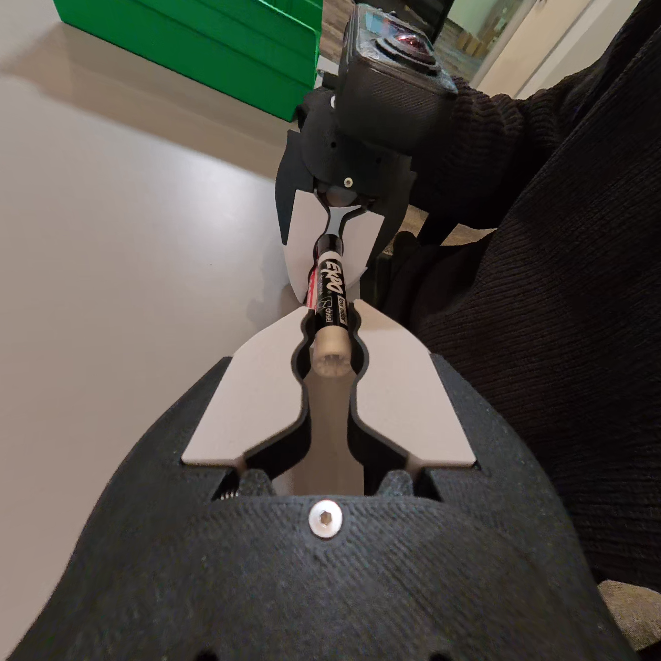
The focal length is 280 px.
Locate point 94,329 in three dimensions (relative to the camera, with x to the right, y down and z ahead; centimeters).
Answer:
(-15.9, -0.1, 18.8)

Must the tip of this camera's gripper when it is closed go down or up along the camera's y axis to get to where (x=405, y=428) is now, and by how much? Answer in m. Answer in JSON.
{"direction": "down", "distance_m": 0.034}

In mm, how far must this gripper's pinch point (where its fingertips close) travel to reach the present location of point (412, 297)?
215

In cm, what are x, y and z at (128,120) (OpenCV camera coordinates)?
(-20.6, -21.5, 28.4)

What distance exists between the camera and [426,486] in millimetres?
62

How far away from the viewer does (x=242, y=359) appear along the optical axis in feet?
0.307

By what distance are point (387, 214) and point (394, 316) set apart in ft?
0.447

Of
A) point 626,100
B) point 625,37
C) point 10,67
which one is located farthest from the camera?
point 10,67

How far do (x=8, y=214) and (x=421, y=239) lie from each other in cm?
48.0

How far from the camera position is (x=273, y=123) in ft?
1.239

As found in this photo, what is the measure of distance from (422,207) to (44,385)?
388mm

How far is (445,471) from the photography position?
0.203 ft

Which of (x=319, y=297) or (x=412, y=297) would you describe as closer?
(x=319, y=297)

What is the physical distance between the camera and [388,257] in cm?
40.8

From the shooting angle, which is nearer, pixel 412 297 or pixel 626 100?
pixel 626 100

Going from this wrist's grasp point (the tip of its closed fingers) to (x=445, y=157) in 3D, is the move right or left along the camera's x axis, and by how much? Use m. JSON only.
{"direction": "right", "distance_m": 0.119}

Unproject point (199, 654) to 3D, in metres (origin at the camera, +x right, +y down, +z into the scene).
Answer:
(-0.017, 0.043, 0.037)

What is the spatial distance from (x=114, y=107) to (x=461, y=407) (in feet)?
1.356

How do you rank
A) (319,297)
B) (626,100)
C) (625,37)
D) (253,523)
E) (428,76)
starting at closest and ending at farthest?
(253,523) → (428,76) → (319,297) → (626,100) → (625,37)

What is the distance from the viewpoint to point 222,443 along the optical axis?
0.067 m

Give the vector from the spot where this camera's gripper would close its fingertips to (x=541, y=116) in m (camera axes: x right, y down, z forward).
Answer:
(0.212, -0.204, 0.132)

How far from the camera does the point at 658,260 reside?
0.174 meters

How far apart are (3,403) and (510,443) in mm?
242

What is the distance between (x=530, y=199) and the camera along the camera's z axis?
0.248m

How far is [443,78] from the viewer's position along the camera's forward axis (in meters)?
0.102

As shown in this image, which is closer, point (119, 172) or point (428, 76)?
point (428, 76)
